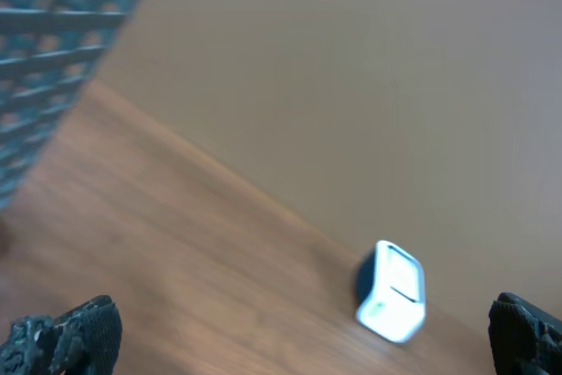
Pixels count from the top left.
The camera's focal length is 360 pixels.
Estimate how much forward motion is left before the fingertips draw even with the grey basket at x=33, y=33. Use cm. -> approx. 8.4 cm
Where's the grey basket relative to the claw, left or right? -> left
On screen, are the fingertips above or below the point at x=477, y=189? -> below
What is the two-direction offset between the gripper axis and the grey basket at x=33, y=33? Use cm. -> left by 10.9 cm; up by 6.5 cm
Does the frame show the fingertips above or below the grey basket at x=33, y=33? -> below
